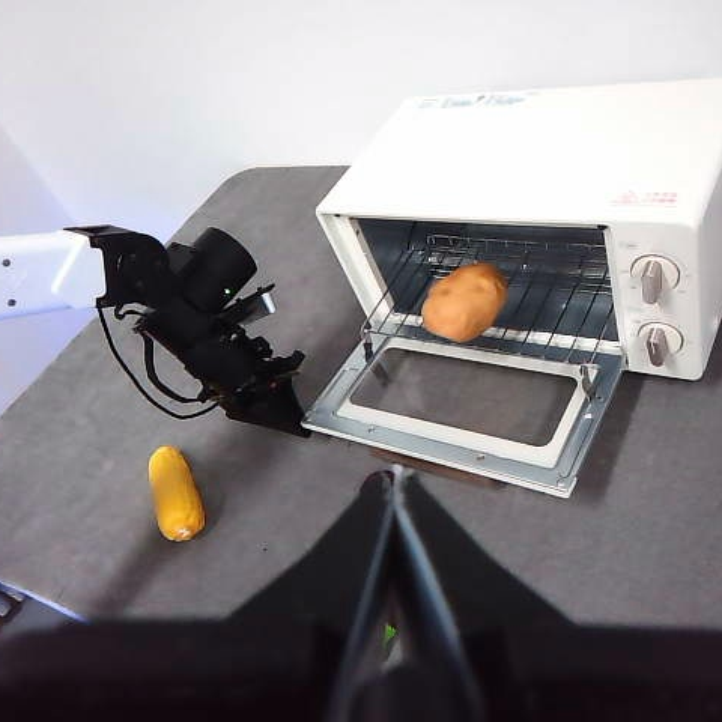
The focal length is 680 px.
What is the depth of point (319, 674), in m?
0.061
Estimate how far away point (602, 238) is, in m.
0.592
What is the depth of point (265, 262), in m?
1.013
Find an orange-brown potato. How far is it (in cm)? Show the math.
Pixel: (464, 304)
Endpoints: (446, 337), (483, 263)
Apparent size = sqrt((483 - 446)**2 + (337 - 263)**2) = 83 px
Real size ~ 7.9 cm
Distance = focal length * real size / apparent size = 680 * 7.9 / 83 = 64.7 cm
